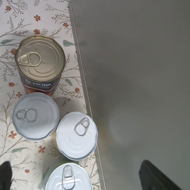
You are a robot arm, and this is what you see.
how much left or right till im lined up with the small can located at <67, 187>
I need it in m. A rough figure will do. left: 0.01 m
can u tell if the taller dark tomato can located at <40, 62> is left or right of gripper left
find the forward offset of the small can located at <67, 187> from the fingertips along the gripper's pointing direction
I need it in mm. 60 mm
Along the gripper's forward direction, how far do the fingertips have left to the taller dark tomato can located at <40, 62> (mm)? 135 mm
